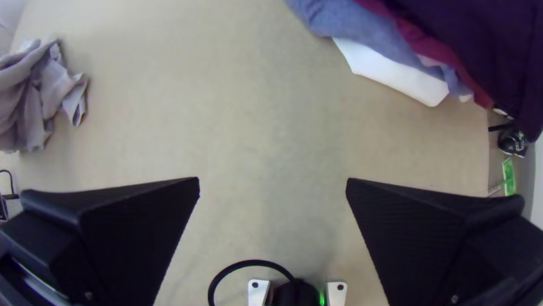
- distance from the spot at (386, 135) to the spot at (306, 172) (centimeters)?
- about 9.6 cm
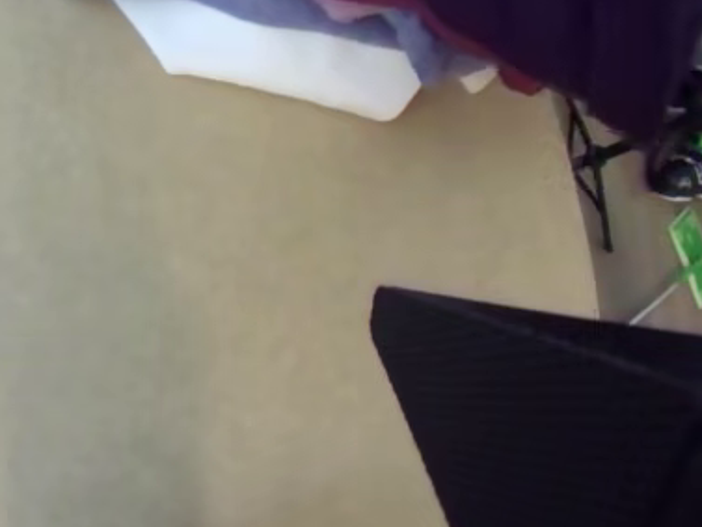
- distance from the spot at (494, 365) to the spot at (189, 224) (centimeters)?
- about 20.1 cm
